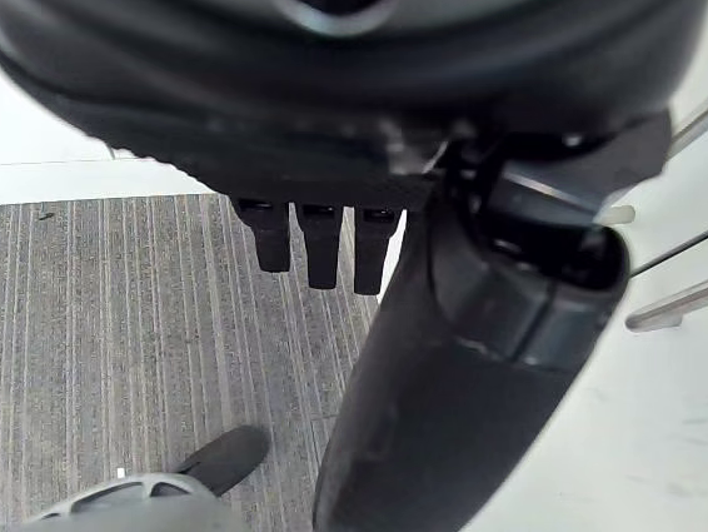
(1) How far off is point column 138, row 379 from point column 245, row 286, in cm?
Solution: 21.4 cm.
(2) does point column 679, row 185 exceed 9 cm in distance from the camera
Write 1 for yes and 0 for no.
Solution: 1
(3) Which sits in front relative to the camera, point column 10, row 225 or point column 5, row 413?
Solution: Point column 5, row 413.
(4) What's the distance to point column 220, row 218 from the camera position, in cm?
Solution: 72.0 cm.
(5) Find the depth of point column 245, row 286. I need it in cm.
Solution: 67.6 cm.
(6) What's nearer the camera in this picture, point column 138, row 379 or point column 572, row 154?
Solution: Point column 572, row 154.
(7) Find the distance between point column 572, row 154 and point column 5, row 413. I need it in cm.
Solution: 77.0 cm.
